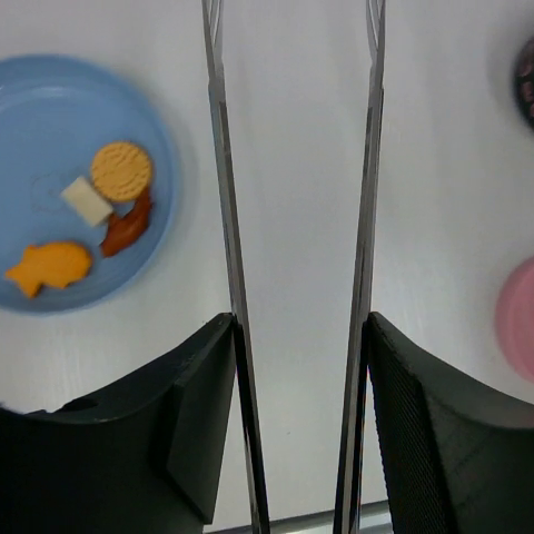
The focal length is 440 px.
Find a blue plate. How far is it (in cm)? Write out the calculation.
Position in the image: (1, 122)
Edge pixels: (58, 56), (58, 312)
Apparent size = 312 − 56 = 256 px
Actual size ≈ 19.8 cm
Depth = focal length × actual size / apparent size = 440 × 19.8 / 256 = 34.0 cm
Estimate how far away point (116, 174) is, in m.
0.341
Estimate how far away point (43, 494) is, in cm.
4.7
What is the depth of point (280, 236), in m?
0.364
